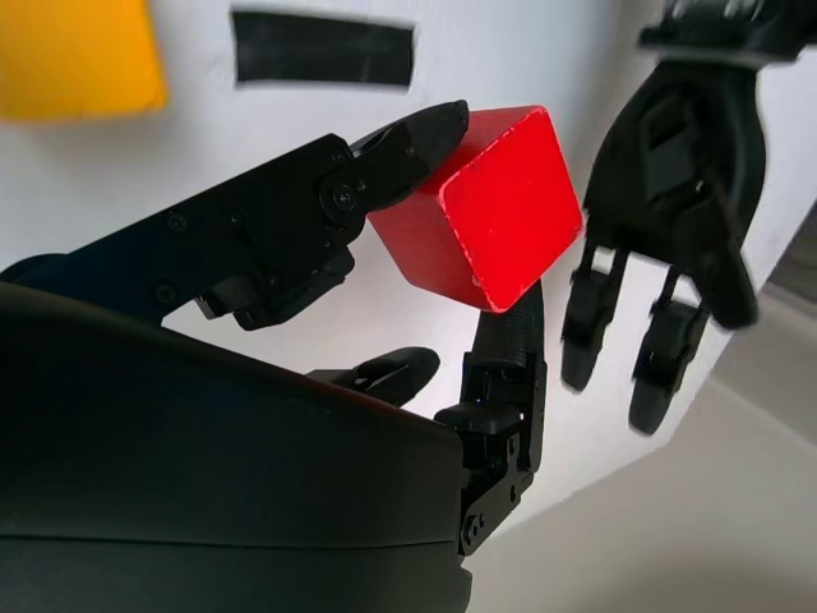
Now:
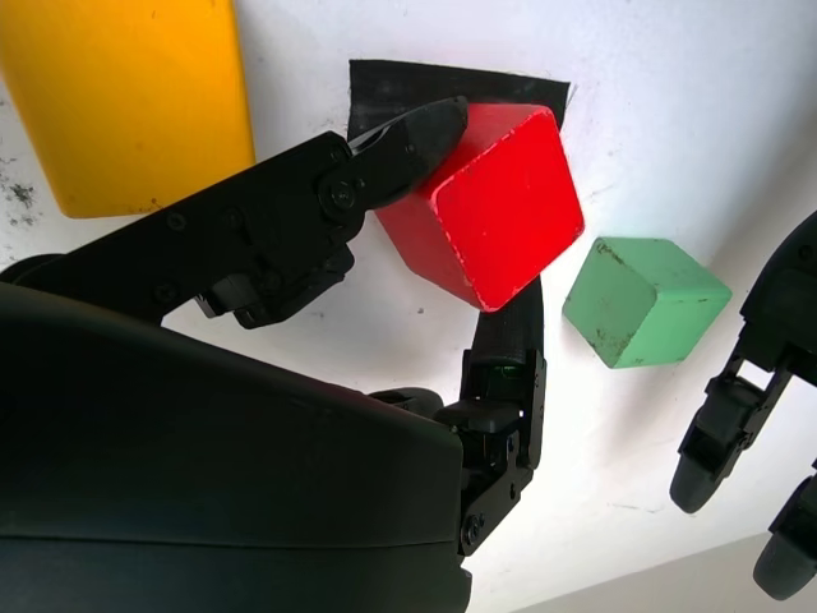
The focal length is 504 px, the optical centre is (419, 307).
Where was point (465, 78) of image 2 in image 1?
[328, 21]
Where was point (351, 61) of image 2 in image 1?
[230, 7]
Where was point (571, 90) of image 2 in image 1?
[416, 29]
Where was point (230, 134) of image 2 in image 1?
[140, 46]
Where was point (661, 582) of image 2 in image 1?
[588, 506]
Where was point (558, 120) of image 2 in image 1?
[410, 56]
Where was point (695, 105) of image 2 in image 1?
[517, 41]
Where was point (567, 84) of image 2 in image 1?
[412, 25]
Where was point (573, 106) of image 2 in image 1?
[421, 44]
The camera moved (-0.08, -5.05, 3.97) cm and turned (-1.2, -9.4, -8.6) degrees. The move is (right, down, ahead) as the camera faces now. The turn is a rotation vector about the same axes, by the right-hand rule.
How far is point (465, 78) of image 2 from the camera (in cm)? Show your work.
In image 1: (328, 21)
Lens distortion: small
With the camera's turn undone = (328, 21) rotated by (1.2, 9.4, 8.6) degrees = (455, 5)
Disparity in y = 5 − 78 = -73 px
Pixels from centre = 5 − 307 = -302 px
Depth = (focal length × move down − pixels from centre × move ahead) ÷ disparity = (504 × (-5.05) − (-302) × 3.97) ÷ (-73) = (-2545.2 − (-1198.94)) ÷ (-73) = -1346.26 ÷ (-73) = 18.4 cm
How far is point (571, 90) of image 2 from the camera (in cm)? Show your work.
In image 1: (416, 29)
Lens distortion: small
With the camera's turn undone = (416, 29) rotated by (1.2, 9.4, 8.6) degrees = (544, 19)
Disparity in y = 19 − 90 = -71 px
Pixels from centre = 19 − 307 = -288 px
Depth = (focal length × move down − pixels from centre × move ahead) ÷ disparity = (504 × (-5.05) − (-288) × 3.97) ÷ (-71) = (-2545.2 − (-1143.36)) ÷ (-71) = -1401.84 ÷ (-71) = 19.7 cm
